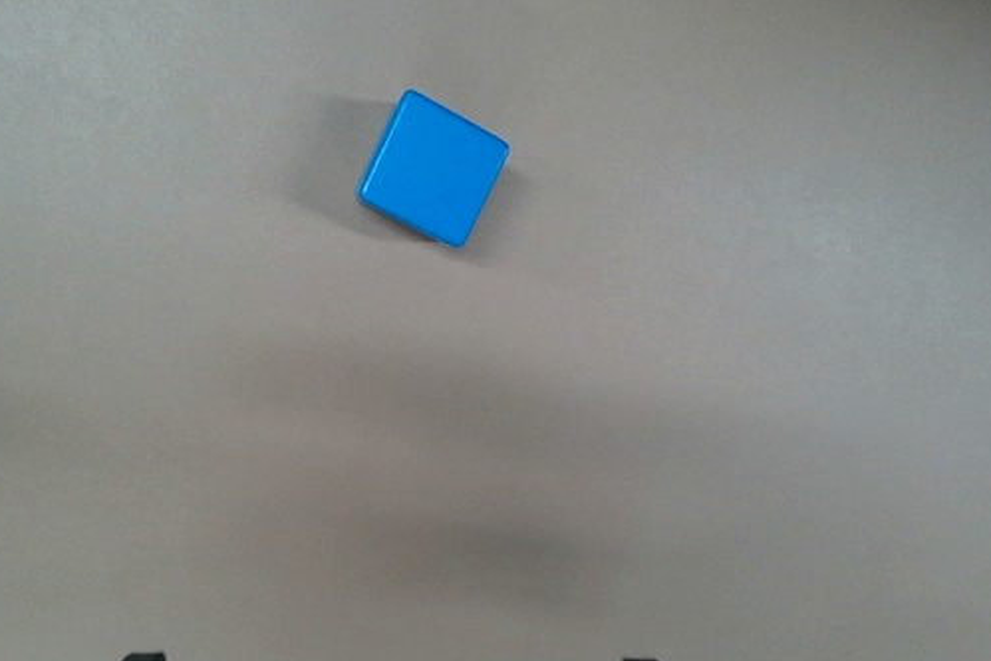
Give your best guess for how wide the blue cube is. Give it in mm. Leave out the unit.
50
